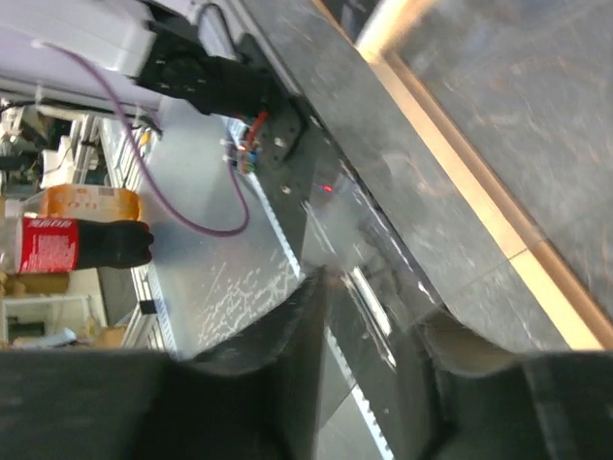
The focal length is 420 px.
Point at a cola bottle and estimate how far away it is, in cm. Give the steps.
Location: (25, 246)
Opposite edges: (52, 217), (52, 272)
Span in pixels = 272 - 217 = 55 px
Actual span ≈ 8.6 cm
Depth = focal length * actual span / span in pixels = 420 * 8.6 / 55 = 65.7 cm
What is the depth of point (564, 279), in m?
0.244
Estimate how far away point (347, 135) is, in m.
0.396
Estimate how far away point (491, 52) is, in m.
0.290
